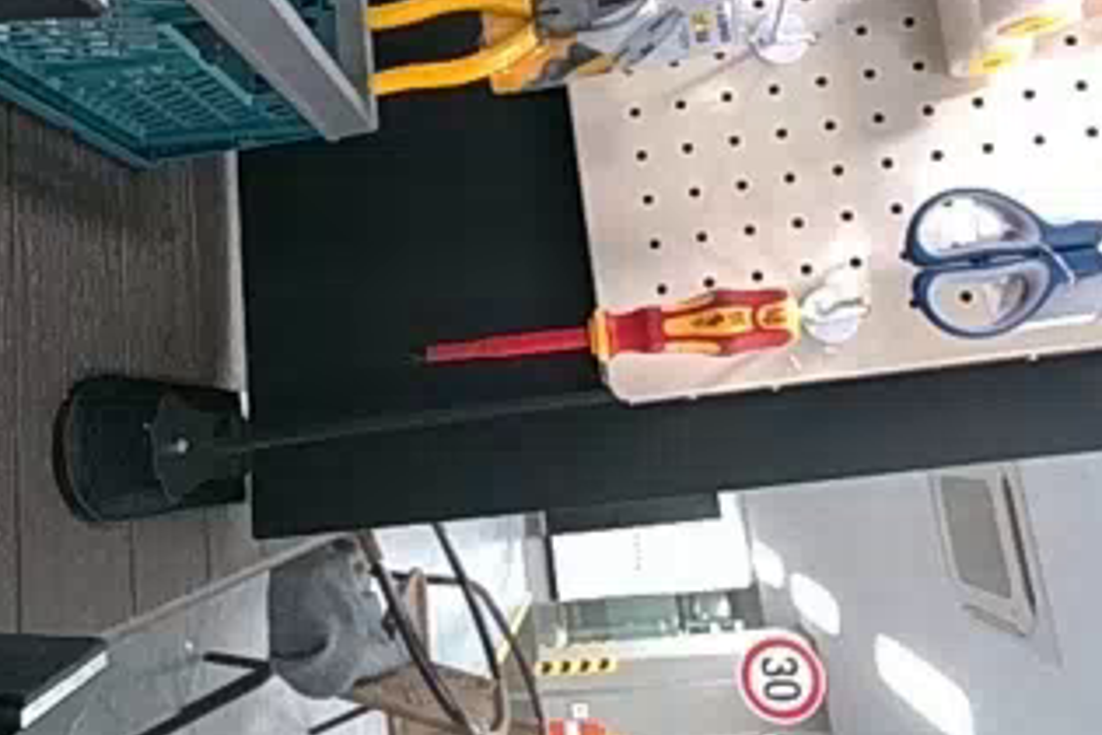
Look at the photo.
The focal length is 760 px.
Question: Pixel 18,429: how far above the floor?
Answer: 0.000 metres.

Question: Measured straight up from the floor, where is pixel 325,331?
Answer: 0.071 metres.

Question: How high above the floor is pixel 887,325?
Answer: 0.436 metres.

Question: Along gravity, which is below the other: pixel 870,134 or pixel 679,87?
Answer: Pixel 679,87.

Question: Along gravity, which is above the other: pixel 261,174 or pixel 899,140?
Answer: Pixel 899,140.

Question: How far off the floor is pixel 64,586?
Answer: 0.000 metres.

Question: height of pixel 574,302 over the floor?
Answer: 0.252 metres.

